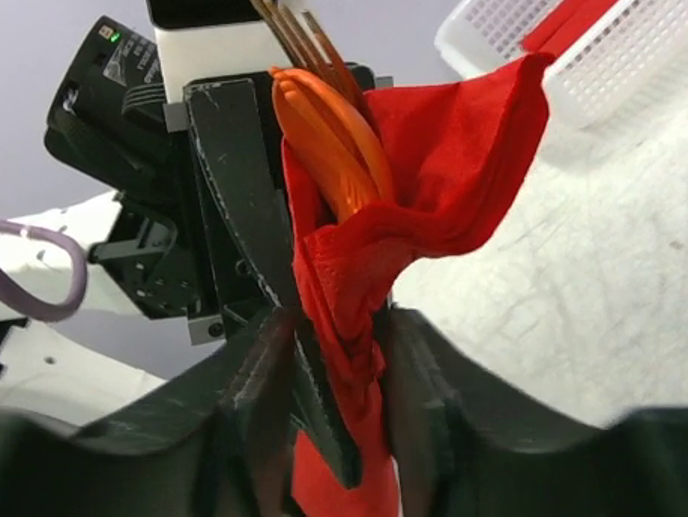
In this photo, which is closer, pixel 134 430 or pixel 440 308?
pixel 134 430

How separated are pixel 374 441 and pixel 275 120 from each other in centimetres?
9.8

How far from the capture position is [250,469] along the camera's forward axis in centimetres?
7.6

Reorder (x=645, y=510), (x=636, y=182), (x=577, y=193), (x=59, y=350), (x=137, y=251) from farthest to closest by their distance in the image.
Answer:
(x=577, y=193) > (x=636, y=182) > (x=59, y=350) > (x=137, y=251) > (x=645, y=510)

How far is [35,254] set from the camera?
0.34 metres

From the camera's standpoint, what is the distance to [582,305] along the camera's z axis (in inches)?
19.51

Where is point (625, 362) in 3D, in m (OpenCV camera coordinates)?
(0.209, 0.077, 0.441)

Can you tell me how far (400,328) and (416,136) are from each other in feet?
0.13

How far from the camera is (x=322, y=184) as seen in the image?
125 mm

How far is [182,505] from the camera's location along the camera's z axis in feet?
0.17

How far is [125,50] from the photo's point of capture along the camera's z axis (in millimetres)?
246

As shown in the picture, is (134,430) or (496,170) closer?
(134,430)

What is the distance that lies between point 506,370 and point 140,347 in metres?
0.52

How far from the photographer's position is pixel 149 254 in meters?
0.31

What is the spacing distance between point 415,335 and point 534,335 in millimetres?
434

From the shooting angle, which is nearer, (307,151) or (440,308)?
(307,151)

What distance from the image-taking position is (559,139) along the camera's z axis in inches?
24.41

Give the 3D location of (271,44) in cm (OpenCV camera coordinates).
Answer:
(-2.4, -7.2, 19.6)

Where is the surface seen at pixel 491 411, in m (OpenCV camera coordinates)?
(0.020, 0.020, 0.080)

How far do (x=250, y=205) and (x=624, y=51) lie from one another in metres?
0.50

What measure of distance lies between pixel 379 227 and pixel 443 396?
0.04m

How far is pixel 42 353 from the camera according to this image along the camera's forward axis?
0.46 m

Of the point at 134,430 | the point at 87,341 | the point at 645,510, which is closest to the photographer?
the point at 645,510
